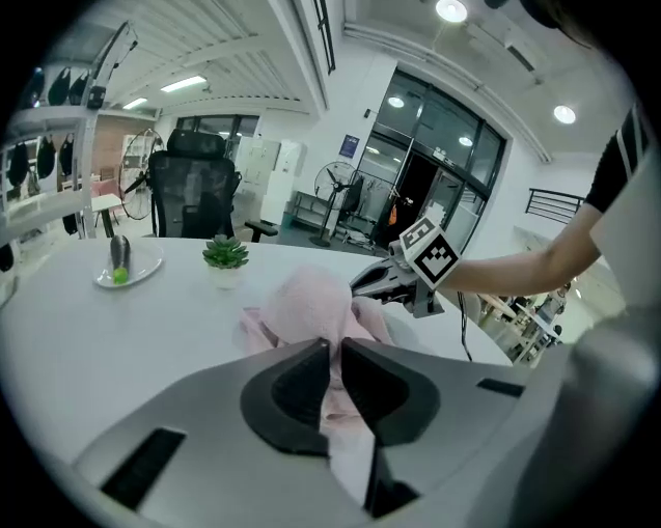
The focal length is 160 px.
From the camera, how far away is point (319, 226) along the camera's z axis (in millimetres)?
3261

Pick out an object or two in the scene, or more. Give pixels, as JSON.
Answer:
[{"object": "towel", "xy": [310, 300]}]

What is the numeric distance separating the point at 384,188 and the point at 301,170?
5.863 ft

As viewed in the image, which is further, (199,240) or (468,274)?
(199,240)

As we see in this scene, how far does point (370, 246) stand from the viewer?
134.00 inches

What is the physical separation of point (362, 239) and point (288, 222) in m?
1.625

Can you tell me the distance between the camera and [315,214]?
3190mm

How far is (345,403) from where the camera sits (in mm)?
141

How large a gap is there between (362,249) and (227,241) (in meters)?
3.163

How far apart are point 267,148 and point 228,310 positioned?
3.349 metres

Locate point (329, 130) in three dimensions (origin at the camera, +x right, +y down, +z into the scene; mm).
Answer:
(-25, -2656, 2540)

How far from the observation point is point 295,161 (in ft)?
8.469

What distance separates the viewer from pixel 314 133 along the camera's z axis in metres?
2.575

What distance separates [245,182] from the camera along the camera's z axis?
2.690 meters

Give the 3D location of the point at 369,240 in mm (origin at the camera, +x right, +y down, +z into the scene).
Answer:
(903, -548, 3499)

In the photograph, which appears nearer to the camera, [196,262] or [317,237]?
[196,262]

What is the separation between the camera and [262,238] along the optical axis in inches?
92.01

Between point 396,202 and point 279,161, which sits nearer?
point 279,161
